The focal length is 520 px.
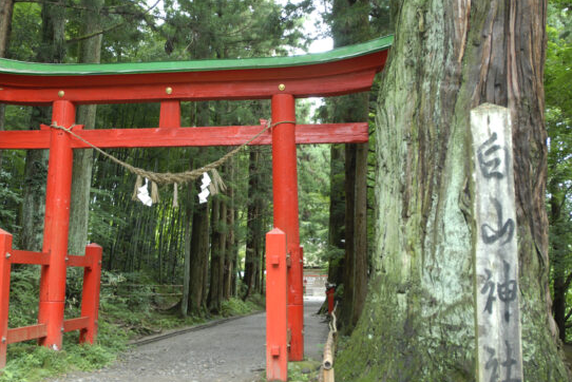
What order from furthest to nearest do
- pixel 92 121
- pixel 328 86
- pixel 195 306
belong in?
pixel 195 306 > pixel 92 121 > pixel 328 86

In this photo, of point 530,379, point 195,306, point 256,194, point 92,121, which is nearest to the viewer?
point 530,379

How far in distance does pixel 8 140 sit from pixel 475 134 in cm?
657

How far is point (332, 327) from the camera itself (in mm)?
5288

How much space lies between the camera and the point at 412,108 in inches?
162

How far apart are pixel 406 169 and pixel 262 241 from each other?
1938 cm

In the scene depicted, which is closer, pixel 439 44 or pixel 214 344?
pixel 439 44

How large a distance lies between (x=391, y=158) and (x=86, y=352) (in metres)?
5.36

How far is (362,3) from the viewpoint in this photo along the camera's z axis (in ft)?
32.8

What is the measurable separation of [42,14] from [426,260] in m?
9.82

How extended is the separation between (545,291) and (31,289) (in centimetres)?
749

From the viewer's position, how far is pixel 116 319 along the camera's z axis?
11.2 meters

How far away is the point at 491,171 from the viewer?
2650mm

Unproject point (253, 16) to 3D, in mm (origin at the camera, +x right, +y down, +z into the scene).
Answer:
(-1018, -5494, 16367)

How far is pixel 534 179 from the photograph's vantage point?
380cm

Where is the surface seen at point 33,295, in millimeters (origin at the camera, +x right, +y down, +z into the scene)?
(-3996, 1661, 8091)

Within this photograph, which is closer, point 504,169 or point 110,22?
point 504,169

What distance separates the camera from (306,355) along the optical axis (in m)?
8.19

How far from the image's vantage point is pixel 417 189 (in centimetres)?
392

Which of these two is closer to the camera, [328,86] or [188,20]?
[328,86]

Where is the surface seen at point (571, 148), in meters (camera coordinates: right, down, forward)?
(4.86, -0.73, 9.18)

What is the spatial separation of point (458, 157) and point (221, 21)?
1009 cm

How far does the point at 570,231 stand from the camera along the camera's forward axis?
9118mm
